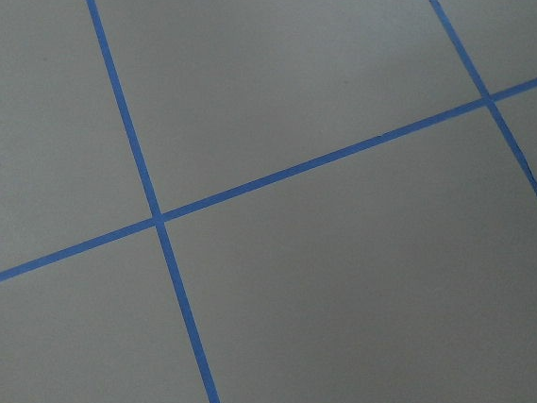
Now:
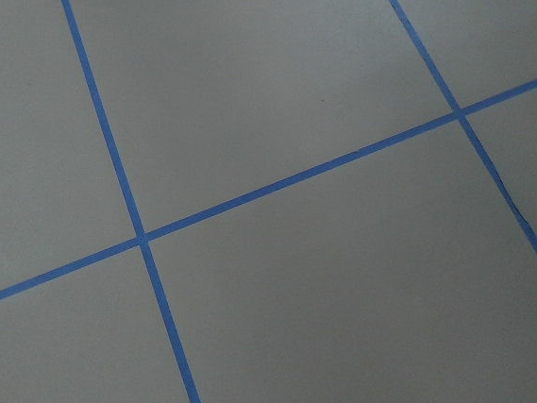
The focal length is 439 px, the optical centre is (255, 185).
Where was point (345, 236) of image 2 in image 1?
[368, 222]
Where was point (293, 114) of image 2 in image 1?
[315, 96]
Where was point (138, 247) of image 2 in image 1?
[153, 228]
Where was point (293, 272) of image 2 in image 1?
[312, 258]
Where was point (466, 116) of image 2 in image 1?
[495, 102]
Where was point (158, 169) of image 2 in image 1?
[175, 149]
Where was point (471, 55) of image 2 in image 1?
[502, 39]
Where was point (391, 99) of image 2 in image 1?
[418, 83]
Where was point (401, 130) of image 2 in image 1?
[428, 115]
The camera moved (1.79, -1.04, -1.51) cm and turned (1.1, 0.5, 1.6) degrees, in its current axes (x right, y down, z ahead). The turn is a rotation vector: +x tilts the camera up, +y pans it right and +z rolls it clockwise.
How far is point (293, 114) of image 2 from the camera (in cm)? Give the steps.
In image 1: (315, 96)
Lens distortion: small
Corrected for the turn = (315, 96) rotated by (-1.1, -0.5, -1.6) degrees = (309, 103)
Shift in x = 309 - 293 = 16 px
Pixels from centre = 309 - 255 = 54 px
Depth = (focal length · move right - pixels from centre · move ahead) / shift = (439 · 1.79 - 54 · (-1.51)) / 16 = (785.81 - (-81.54)) / 16 = 867.35 / 16 = 54.2 cm
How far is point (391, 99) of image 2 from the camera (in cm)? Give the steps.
In image 1: (418, 83)
Lens distortion: small
Corrected for the turn = (418, 83) rotated by (-1.1, -0.5, -1.6) degrees = (410, 88)
Shift in x = 410 - 391 = 19 px
Pixels from centre = 410 - 255 = 155 px
Depth = (focal length · move right - pixels from centre · move ahead) / shift = (439 · 1.79 - 155 · (-1.51)) / 19 = (785.81 - (-234.05)) / 19 = 1019.86 / 19 = 53.7 cm
